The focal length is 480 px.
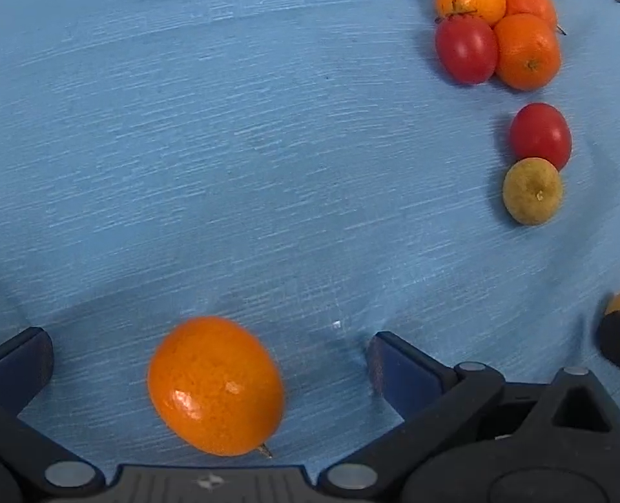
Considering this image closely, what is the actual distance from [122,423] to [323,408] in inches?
2.36

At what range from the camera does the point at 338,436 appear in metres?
0.139

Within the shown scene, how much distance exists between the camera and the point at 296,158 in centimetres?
16.9

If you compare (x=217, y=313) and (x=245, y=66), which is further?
(x=245, y=66)

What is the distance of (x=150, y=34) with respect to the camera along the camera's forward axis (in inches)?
6.92

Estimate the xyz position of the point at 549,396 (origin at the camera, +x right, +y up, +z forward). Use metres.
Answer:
(0.050, -0.029, 0.086)

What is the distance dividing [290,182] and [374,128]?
0.043 meters

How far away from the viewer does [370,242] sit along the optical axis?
0.538 feet

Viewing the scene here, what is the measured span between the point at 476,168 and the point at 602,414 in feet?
0.409

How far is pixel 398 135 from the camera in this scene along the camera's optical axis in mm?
183

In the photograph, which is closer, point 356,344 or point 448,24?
point 356,344

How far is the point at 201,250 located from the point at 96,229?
0.116 ft

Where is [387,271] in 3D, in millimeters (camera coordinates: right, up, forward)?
(26, -7, 162)

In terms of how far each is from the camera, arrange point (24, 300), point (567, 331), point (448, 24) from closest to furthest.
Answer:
point (24, 300), point (567, 331), point (448, 24)

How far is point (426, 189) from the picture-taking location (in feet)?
0.580

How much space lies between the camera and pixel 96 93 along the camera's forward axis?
0.531 feet

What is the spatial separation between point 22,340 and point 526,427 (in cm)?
12.0

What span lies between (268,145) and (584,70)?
7.69 inches

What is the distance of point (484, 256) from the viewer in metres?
0.172

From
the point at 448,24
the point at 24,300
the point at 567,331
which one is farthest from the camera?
the point at 448,24

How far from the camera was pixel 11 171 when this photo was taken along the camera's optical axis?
0.145m

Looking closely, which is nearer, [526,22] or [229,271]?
[229,271]

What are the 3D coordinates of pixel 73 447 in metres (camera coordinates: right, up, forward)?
(-0.067, -0.060, 0.121)
